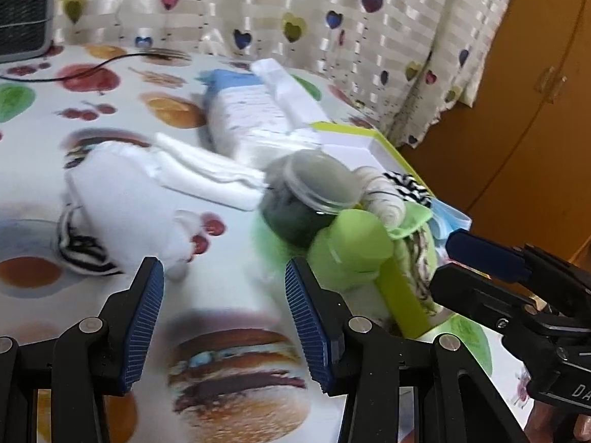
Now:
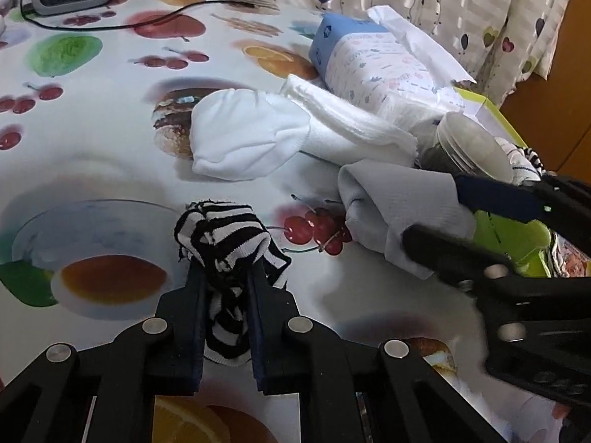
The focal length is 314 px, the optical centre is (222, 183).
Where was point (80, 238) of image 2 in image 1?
[8, 245]
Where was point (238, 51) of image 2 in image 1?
[142, 103]
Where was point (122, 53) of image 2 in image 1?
[50, 104]
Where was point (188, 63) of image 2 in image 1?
[99, 115]
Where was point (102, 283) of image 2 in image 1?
[20, 274]
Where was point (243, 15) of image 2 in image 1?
[156, 67]
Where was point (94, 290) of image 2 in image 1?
[15, 279]
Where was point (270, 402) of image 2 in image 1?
hidden
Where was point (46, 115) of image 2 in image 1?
out of view
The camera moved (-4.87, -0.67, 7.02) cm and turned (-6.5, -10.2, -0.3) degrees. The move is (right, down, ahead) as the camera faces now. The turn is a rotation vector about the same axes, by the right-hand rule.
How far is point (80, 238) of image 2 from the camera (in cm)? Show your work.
Match in image 1: (8, 245)
Lens distortion: too large to triangulate
Estimated depth ≈ 14.9 cm
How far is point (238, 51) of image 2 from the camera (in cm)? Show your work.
Match in image 1: (142, 103)
Lens distortion: too large to triangulate
Estimated depth ≈ 30.1 cm
